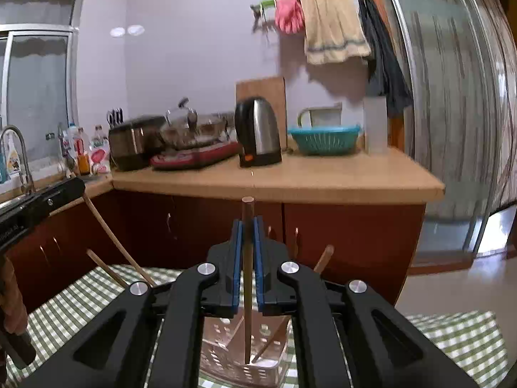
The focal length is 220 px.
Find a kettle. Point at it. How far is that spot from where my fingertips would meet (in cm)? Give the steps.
Where the fingertips would meet: at (248, 231), depth: about 12.9 cm
Kettle: at (256, 122), depth: about 66.9 cm
Forward = object depth - fingertip depth = 66.9 - 12.9 = 54.0 cm
Right of the fingertips: about 2.8 cm
Down from the fingertips: about -18.6 cm
Straight-line distance = sqrt(forward^2 + right^2 + down^2) = sqrt(54.0^2 + 2.8^2 + (-18.6)^2) = 57.2 cm
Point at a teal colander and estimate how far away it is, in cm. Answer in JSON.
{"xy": [315, 140], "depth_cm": 73.4}
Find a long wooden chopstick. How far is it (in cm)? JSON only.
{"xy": [270, 340], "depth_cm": 19.8}
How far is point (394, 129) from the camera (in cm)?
79.3
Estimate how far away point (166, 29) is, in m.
1.150
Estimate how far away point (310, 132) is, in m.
0.717
